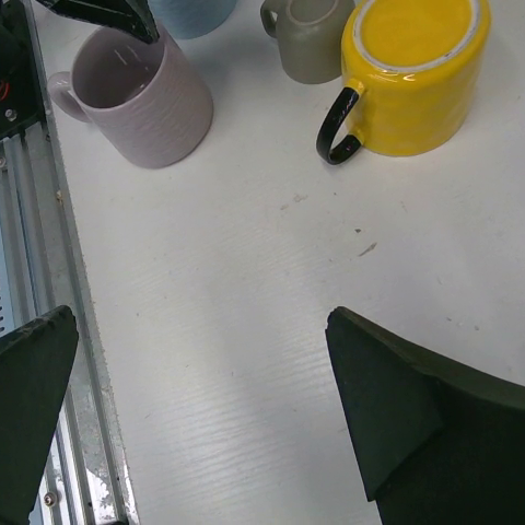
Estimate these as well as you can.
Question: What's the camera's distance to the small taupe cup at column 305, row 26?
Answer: Roughly 0.319 m from the viewpoint.

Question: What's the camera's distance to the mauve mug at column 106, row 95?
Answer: Roughly 0.374 m from the viewpoint.

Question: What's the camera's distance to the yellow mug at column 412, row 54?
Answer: Roughly 0.251 m from the viewpoint.

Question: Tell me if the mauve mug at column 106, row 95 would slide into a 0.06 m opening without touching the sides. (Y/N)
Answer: N

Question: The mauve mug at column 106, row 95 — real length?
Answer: My estimate is 0.125 m.

